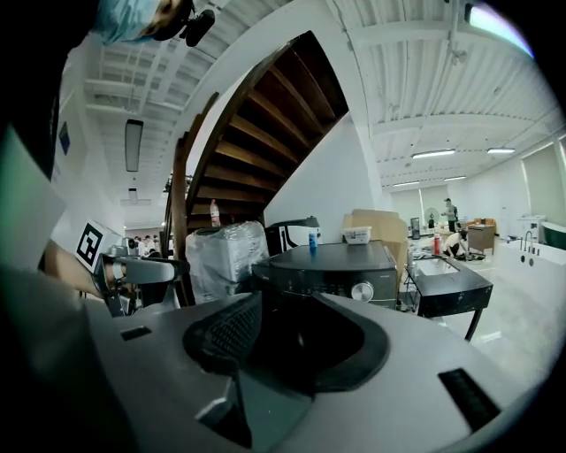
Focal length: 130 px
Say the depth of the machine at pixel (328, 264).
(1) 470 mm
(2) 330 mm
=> 1
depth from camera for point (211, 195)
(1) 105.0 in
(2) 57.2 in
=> 2
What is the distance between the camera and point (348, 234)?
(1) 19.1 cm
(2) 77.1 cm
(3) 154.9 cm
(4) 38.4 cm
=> 2
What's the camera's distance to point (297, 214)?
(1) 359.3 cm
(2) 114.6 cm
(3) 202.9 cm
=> 3
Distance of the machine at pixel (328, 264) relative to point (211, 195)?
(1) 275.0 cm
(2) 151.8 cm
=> 2
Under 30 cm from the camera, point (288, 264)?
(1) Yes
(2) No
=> 2
